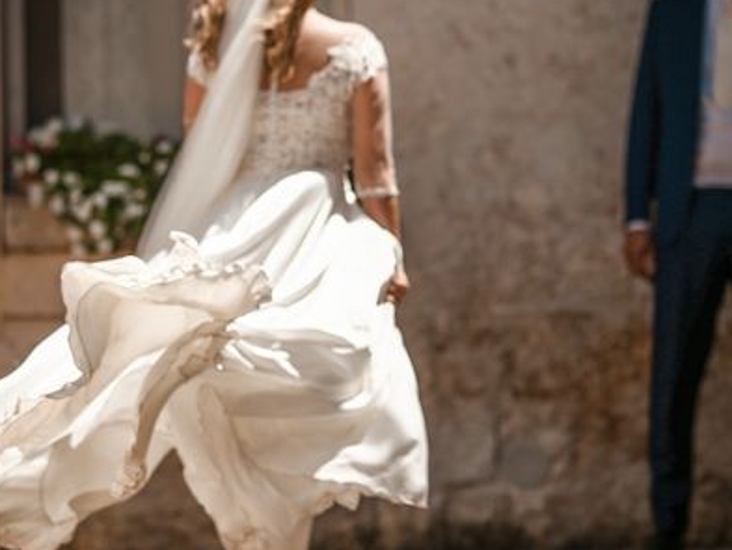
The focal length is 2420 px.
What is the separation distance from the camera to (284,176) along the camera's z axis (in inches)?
291

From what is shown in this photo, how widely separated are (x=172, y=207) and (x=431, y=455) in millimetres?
2487

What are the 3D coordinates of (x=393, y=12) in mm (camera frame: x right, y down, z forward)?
(110, -1033, 9505)

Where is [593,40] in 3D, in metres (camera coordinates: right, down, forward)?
(0.90, -0.93, 9.61)

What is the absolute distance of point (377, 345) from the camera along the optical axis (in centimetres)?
707

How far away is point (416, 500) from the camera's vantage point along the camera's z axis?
22.8ft

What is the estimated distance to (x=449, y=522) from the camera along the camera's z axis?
31.5 feet

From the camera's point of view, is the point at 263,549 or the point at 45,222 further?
the point at 45,222

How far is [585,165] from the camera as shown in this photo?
962 cm

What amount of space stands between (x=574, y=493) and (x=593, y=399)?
0.38 m

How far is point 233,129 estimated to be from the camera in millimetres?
7365

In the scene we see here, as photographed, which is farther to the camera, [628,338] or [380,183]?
[628,338]

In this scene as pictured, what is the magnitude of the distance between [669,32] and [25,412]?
3.48 meters

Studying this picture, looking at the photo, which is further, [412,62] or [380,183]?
[412,62]

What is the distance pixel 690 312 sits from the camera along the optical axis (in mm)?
8957

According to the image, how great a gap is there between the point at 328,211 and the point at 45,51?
284 cm

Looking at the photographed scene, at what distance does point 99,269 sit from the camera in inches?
258

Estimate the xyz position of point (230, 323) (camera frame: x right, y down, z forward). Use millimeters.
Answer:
(-377, 134, 6698)

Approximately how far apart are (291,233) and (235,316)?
0.70 meters

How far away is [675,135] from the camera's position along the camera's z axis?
29.6ft

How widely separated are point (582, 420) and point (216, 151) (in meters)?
2.76
